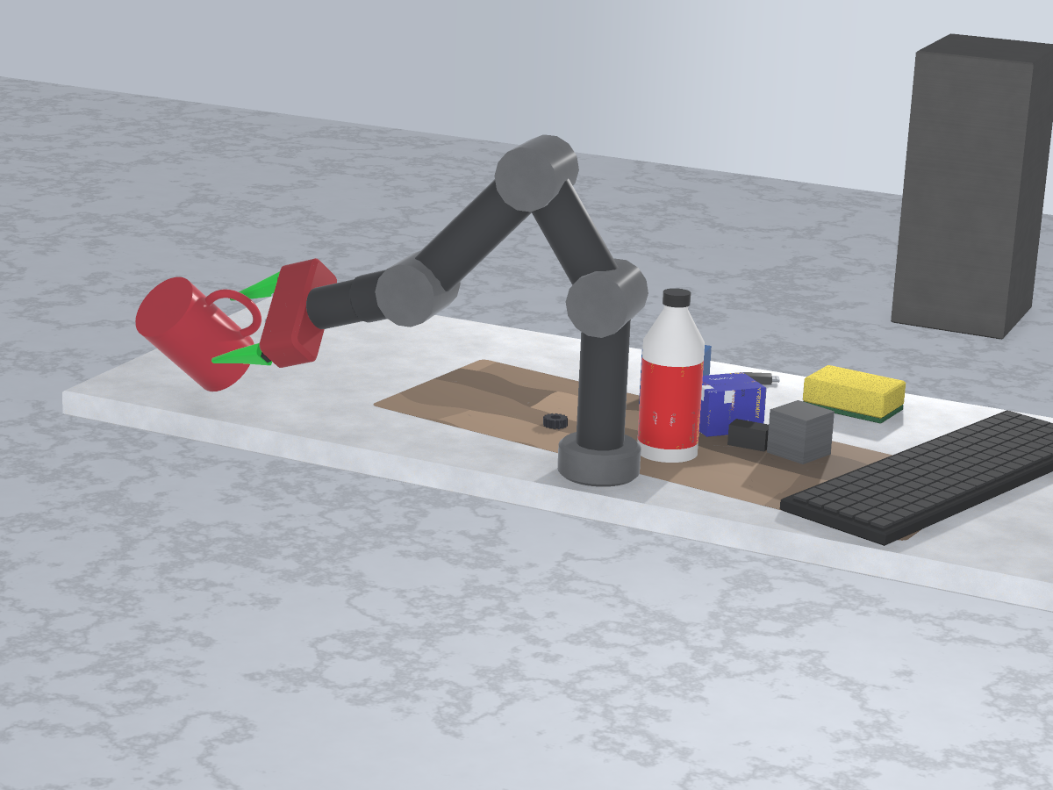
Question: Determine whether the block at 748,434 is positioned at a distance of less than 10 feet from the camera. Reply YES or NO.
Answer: YES

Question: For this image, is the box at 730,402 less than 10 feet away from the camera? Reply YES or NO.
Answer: YES

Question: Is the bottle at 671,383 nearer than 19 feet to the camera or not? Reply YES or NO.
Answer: YES

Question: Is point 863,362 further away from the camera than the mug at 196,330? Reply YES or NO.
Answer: YES

